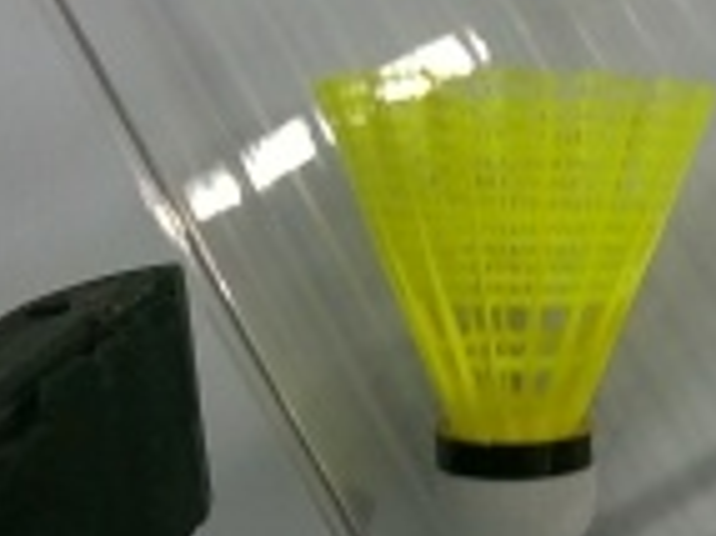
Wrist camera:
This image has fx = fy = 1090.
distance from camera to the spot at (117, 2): 22.8 centimetres
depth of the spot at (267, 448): 20.9 centimetres
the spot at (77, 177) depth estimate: 22.3 centimetres
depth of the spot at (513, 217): 17.4 centimetres
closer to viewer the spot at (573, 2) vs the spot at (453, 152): The spot at (453, 152)
